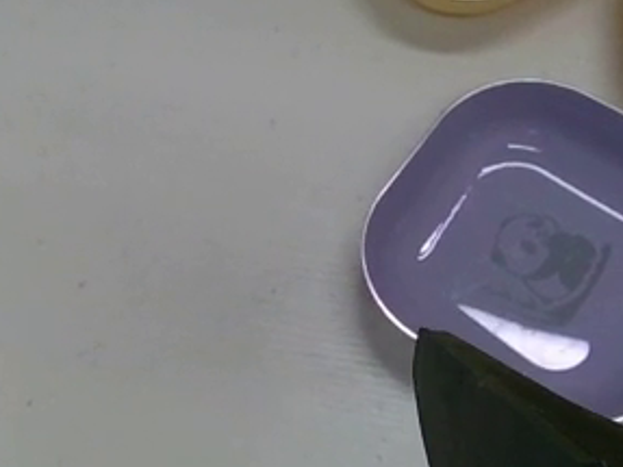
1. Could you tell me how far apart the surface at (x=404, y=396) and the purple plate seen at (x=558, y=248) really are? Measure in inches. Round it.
Roughly 4 inches in a straight line.
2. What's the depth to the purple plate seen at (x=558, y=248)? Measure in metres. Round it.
Depth: 0.42 metres.
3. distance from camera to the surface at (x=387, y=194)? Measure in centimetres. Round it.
That's 40 centimetres.
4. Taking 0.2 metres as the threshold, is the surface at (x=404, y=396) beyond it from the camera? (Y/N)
Y
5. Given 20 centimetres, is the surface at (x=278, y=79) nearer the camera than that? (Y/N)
N
